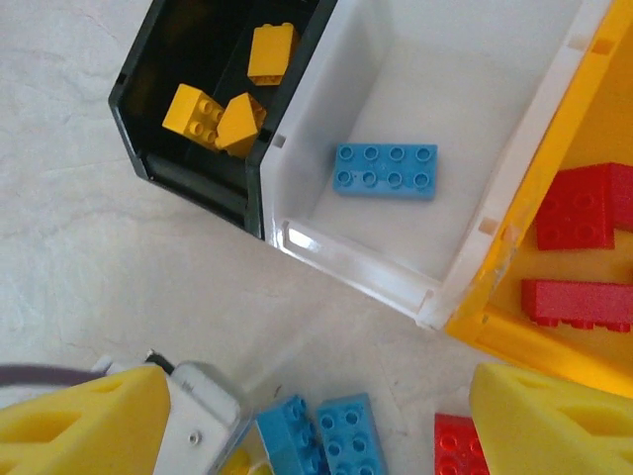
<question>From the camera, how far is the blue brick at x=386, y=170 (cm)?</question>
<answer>24.3</answer>
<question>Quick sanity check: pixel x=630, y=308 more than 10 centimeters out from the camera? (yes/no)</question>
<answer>yes</answer>
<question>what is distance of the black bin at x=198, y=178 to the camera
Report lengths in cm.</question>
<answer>26.3</answer>
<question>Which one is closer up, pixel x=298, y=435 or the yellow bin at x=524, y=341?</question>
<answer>yellow bin at x=524, y=341</answer>
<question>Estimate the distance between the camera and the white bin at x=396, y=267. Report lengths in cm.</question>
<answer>22.1</answer>
